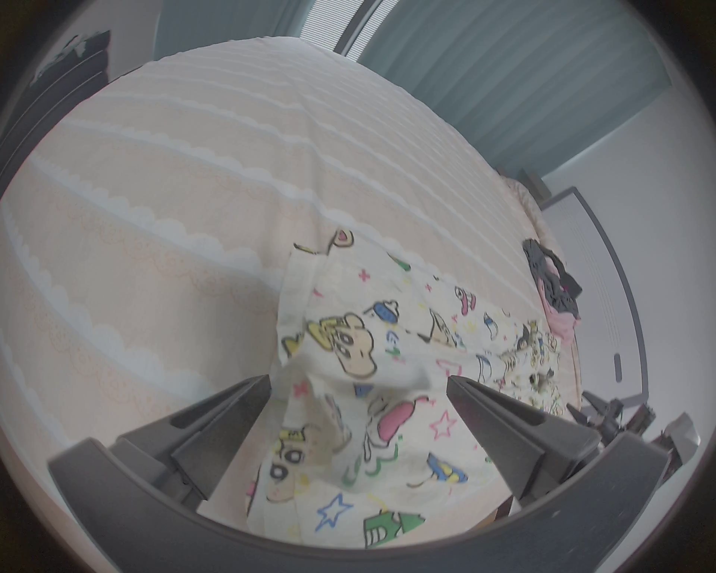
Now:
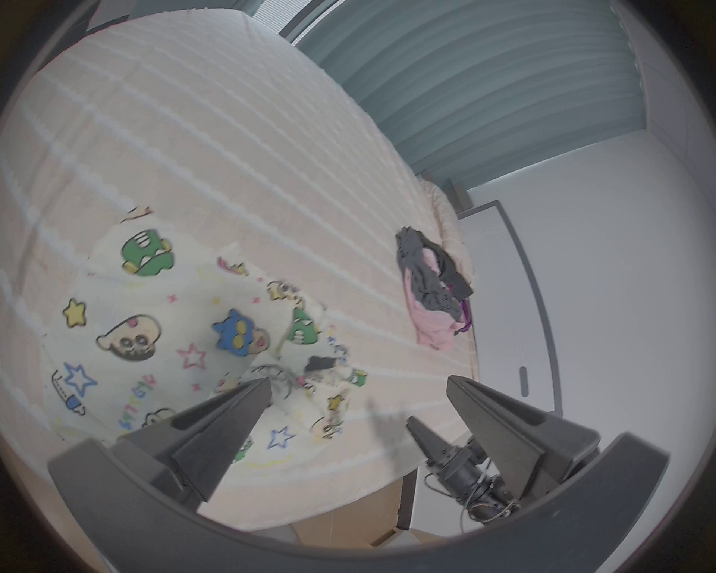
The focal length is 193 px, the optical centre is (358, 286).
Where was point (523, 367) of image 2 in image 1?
[616, 354]
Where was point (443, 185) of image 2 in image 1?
[519, 177]
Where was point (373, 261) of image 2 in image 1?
[526, 279]
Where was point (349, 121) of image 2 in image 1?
[453, 140]
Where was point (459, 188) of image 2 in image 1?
[534, 177]
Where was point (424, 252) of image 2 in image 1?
[546, 260]
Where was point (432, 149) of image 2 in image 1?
[504, 144]
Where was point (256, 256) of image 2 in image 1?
[500, 298]
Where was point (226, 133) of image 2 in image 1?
[436, 185]
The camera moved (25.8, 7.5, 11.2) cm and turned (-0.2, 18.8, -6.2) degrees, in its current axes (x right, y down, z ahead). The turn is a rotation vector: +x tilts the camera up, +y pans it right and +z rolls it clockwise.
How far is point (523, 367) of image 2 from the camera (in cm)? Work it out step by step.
Match in image 1: (616, 354)
Lens distortion: too large to triangulate
Estimated depth ≈ 75.3 cm
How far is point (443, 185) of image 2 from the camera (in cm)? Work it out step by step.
Match in image 1: (519, 177)
Lens distortion: too large to triangulate
Estimated depth ≈ 155.1 cm
